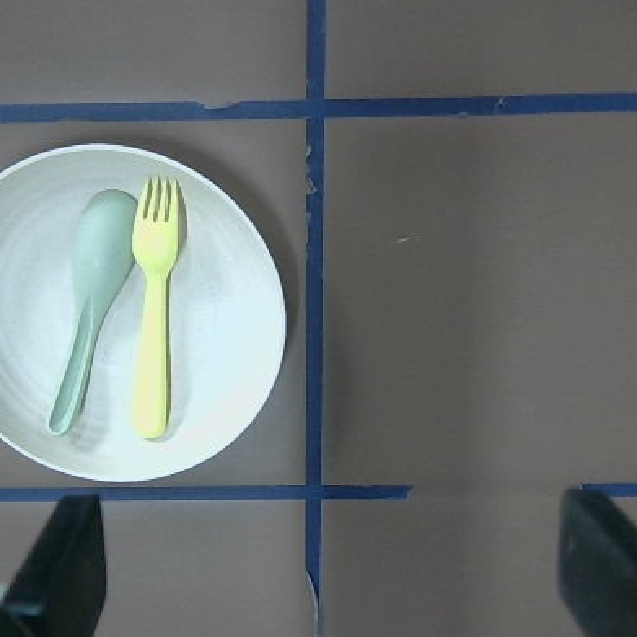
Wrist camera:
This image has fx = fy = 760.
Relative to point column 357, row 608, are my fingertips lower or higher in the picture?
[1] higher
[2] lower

[1]

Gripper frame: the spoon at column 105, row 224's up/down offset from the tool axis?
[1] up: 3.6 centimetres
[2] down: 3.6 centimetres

[1]

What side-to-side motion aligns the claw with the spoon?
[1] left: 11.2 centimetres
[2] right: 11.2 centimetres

[1]

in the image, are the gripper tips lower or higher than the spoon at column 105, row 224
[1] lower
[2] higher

[1]

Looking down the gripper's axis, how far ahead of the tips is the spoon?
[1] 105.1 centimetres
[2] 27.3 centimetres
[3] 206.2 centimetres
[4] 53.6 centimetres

[2]

